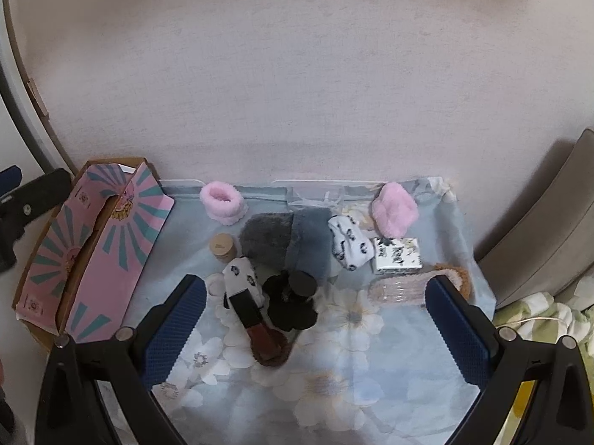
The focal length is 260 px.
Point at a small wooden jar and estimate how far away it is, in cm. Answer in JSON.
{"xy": [222, 247], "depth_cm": 27.0}
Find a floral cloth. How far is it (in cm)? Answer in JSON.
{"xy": [348, 393], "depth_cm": 17.6}
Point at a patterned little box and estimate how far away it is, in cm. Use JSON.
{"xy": [398, 255], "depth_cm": 25.9}
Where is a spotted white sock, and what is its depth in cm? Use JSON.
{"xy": [240, 274], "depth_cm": 25.2}
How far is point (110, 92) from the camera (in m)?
0.233
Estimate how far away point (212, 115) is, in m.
0.261
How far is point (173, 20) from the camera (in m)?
0.177
